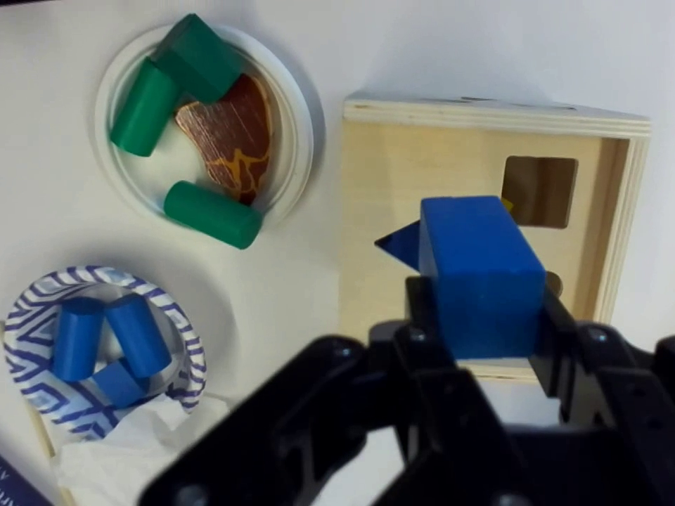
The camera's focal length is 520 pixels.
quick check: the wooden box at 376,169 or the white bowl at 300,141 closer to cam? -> the wooden box
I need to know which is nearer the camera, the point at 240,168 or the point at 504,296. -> the point at 504,296
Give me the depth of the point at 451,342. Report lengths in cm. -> 14.6 cm
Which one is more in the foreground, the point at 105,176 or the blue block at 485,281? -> the blue block at 485,281
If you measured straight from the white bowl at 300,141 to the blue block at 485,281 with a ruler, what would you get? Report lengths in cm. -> 24.5 cm
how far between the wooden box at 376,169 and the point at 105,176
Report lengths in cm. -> 24.3 cm
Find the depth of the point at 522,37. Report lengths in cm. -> 33.8 cm
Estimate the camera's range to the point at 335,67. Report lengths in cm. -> 35.5 cm
